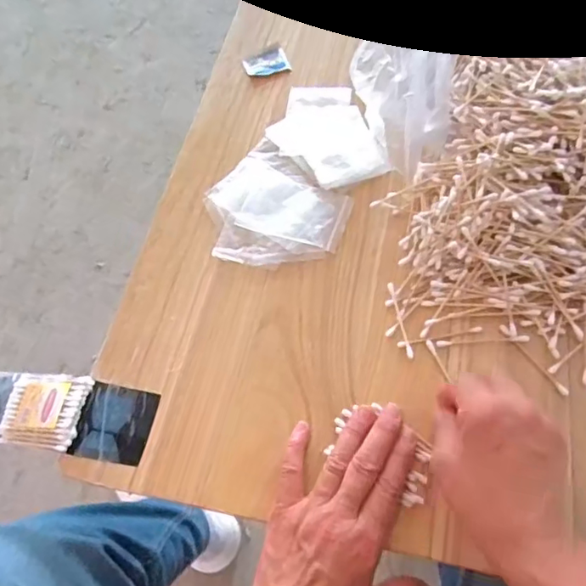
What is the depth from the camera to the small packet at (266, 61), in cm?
63.5
